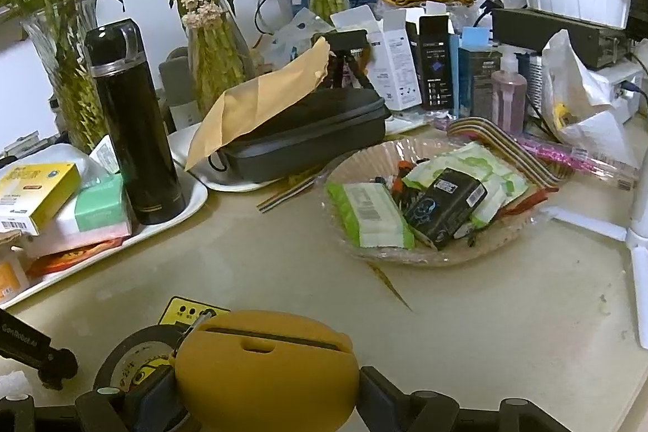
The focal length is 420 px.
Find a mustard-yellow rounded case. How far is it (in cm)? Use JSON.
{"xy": [271, 378], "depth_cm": 12.0}
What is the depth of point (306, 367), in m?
0.122
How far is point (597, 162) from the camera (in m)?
0.378
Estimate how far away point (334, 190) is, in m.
0.428
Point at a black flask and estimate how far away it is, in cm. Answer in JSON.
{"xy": [117, 57], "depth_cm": 36.7}
